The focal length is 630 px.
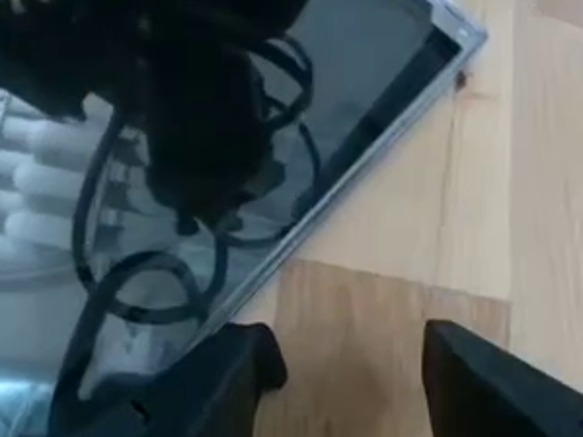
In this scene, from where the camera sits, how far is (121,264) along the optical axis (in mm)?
112

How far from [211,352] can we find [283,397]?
0.082 feet

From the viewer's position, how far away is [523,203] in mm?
128

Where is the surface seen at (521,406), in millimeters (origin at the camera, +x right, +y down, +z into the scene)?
(26, 22, 71)

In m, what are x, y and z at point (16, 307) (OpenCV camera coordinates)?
(-0.047, 0.015, 0.107)

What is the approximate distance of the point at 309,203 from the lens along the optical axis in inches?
4.71

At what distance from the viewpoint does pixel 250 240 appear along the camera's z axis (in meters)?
0.12

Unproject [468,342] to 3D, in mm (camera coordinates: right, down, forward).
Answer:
(26, 18, 93)

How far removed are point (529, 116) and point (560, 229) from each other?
2.5 centimetres

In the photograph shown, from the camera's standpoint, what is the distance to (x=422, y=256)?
0.12m

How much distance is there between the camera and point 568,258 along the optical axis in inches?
4.98

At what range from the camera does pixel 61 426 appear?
0.10m

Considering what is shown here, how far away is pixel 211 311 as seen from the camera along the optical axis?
0.11 meters

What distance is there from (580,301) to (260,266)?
64mm

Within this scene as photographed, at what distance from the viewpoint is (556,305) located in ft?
0.40

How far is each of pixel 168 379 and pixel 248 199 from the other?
45 mm
